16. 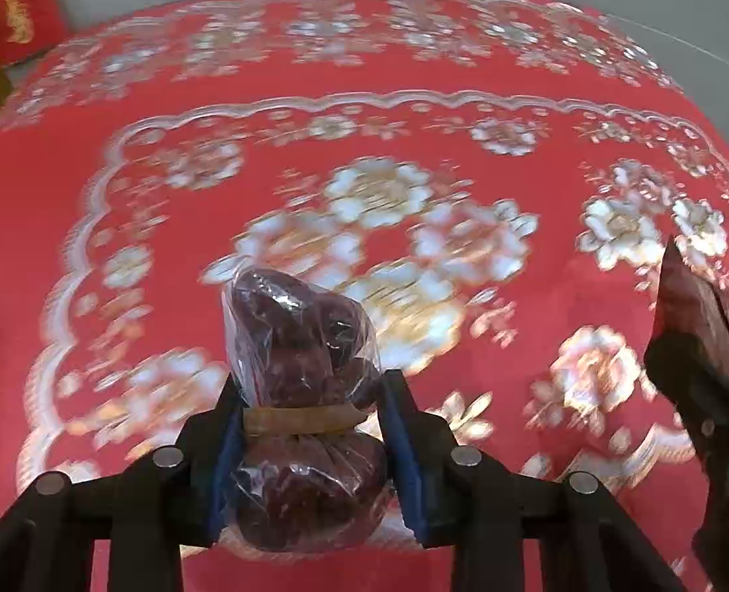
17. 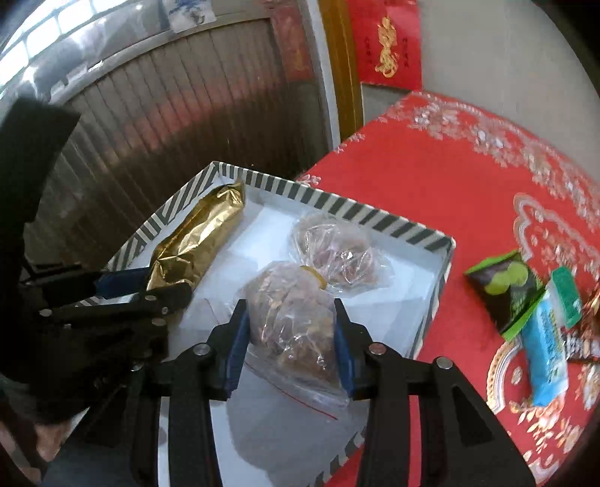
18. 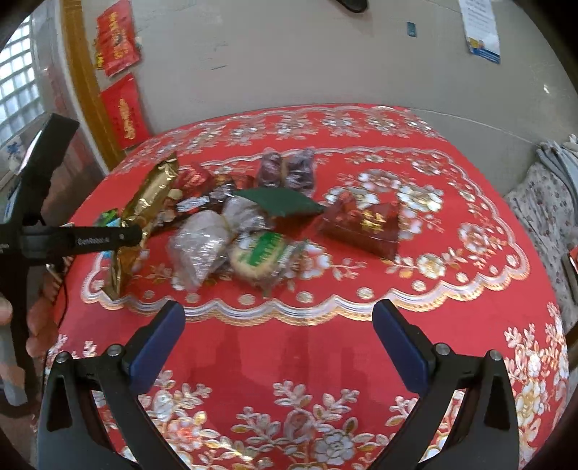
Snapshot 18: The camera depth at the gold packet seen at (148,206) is 20.6 cm.
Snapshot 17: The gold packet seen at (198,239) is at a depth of 16.9 cm.
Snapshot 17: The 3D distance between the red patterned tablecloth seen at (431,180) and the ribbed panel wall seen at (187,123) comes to 34.9 cm.
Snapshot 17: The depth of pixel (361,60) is 41.8 cm.
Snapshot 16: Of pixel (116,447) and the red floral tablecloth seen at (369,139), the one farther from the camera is the red floral tablecloth seen at (369,139).
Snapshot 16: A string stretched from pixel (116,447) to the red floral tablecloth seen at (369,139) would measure 22.4 cm.
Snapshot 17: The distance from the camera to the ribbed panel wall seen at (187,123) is 30.6 cm.
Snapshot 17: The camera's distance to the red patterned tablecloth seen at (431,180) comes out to 19.4 cm.
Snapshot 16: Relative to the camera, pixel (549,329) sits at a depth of 18.3 cm.
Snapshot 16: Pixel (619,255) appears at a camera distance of 20.7 cm.
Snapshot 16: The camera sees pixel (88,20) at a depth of 38.1 cm.
